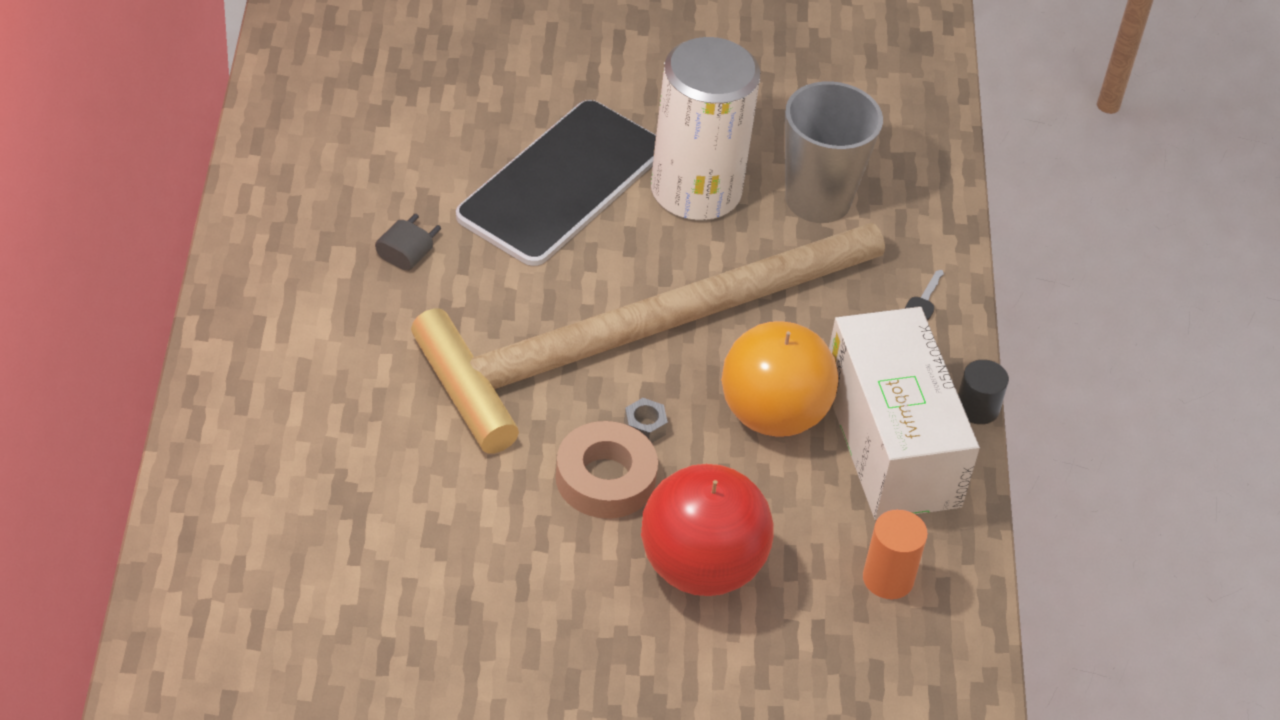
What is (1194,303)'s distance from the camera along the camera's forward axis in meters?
2.614

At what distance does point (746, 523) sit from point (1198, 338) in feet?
4.121

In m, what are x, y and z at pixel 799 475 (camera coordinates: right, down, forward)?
(0.104, 0.075, 1.566)

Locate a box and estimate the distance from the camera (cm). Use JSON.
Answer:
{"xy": [901, 413], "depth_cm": 152.4}

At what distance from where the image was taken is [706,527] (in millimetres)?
1444

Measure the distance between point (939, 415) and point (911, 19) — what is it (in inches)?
18.19

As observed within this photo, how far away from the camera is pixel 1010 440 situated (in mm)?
2465

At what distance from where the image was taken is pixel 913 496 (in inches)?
60.44

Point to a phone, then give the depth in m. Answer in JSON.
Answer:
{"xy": [559, 183], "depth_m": 1.714}

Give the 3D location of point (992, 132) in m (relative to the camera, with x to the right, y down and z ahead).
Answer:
(0.407, -0.263, 2.768)

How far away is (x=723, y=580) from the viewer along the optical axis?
145.6 cm

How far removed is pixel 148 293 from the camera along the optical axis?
2.308 m

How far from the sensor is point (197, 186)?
255.1 centimetres

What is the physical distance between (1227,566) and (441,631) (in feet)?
3.792

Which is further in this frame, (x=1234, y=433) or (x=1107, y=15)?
(x=1107, y=15)

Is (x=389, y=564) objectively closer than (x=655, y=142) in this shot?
Yes

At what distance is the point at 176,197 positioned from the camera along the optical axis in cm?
242.3

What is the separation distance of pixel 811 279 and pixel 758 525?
26.9 centimetres

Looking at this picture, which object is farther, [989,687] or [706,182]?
[706,182]
